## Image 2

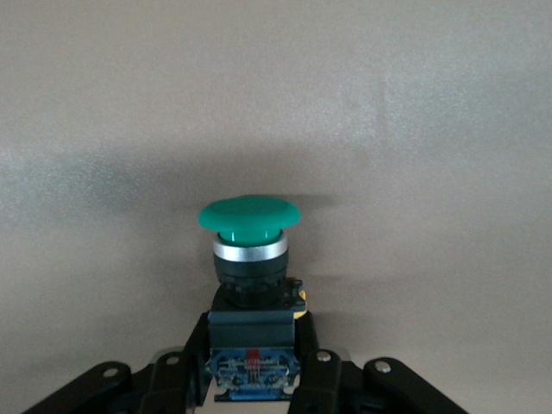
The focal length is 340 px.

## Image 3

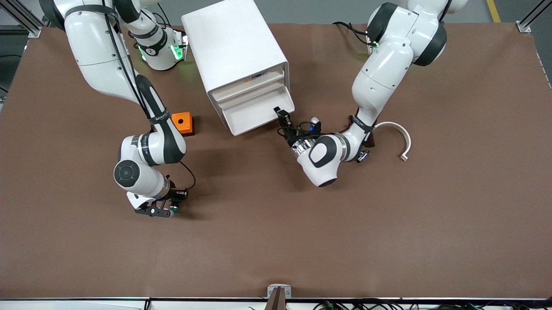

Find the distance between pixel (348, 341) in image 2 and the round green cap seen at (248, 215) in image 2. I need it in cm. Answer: Best guess: 8.4 centimetres.
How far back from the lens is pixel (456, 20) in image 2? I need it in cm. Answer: Estimated at 13.4 centimetres.
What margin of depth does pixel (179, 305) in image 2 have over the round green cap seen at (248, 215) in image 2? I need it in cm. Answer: 3.3 centimetres farther.
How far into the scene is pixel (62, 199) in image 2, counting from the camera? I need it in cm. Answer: 14.9 centimetres, roughly.
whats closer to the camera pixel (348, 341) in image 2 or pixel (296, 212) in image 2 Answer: Looks like pixel (296, 212) in image 2.
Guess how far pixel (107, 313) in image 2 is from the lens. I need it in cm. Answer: 15.9 centimetres or so.
